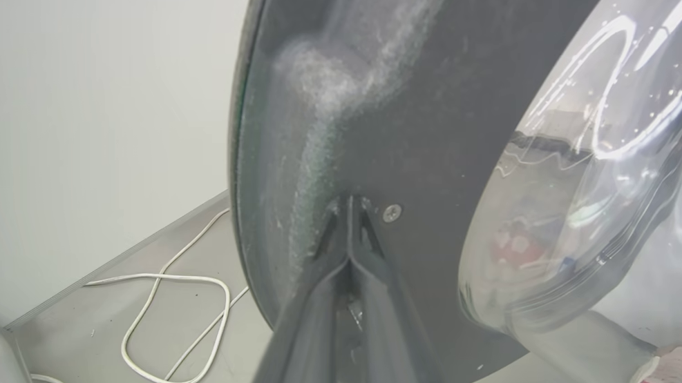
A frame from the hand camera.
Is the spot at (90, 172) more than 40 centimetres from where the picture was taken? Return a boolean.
True
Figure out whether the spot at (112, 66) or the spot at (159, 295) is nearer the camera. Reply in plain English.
Measured from the camera, the closer of the spot at (159, 295) and the spot at (112, 66) is the spot at (112, 66).
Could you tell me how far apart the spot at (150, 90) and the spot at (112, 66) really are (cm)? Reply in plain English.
The 3D distance between the spot at (150, 90) and the spot at (112, 66) comes to 7.3 centimetres.
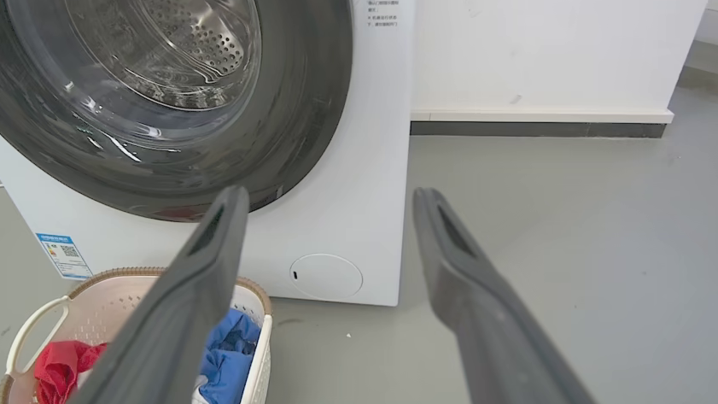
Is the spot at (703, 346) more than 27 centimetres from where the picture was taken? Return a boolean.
True
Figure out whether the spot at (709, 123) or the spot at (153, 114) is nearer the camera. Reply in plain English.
Measured from the camera, the closer of the spot at (153, 114) and the spot at (709, 123) is the spot at (153, 114).
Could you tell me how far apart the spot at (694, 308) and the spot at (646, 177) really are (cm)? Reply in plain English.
The 3D distance between the spot at (694, 308) and the spot at (646, 177) comes to 37.5 centimetres.
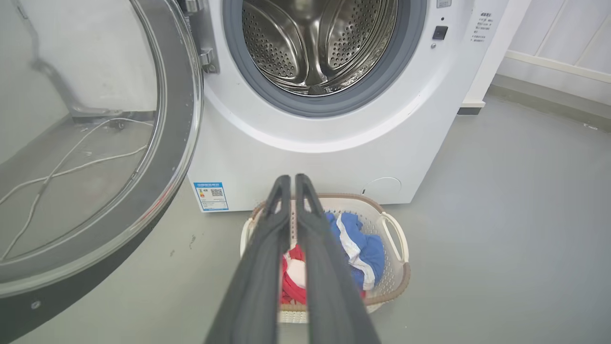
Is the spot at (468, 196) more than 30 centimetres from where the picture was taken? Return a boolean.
True
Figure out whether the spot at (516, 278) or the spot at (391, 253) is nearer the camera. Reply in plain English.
Measured from the camera, the closer of the spot at (391, 253) and the spot at (516, 278) is the spot at (391, 253).
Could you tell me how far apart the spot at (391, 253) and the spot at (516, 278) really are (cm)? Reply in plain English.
The 3D distance between the spot at (391, 253) and the spot at (516, 278) comes to 37.9 centimetres.
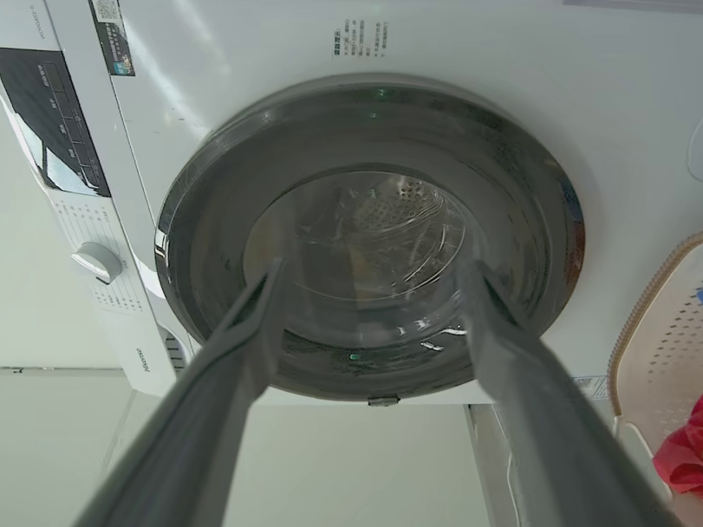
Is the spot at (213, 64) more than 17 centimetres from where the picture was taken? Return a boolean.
True
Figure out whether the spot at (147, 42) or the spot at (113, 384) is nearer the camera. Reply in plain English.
Measured from the camera, the closer of the spot at (113, 384) and the spot at (147, 42) is the spot at (147, 42).
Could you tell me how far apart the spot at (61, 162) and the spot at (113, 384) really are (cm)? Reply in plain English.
The 3D distance between the spot at (61, 162) and the spot at (113, 384) comes to 135.9 centimetres.
